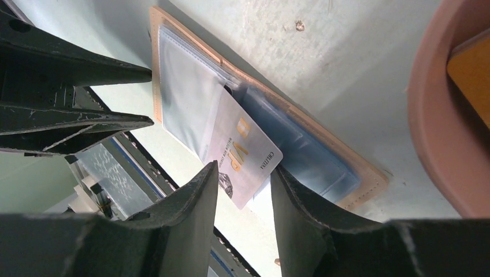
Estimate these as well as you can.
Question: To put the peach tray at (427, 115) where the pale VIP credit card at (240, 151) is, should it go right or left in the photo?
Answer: left

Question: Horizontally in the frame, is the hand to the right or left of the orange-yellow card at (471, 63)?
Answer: left

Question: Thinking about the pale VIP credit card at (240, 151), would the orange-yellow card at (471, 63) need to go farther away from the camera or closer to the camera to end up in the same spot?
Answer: farther

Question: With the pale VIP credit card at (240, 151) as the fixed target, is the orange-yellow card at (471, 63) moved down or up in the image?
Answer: down

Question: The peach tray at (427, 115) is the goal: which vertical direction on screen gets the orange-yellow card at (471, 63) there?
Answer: down

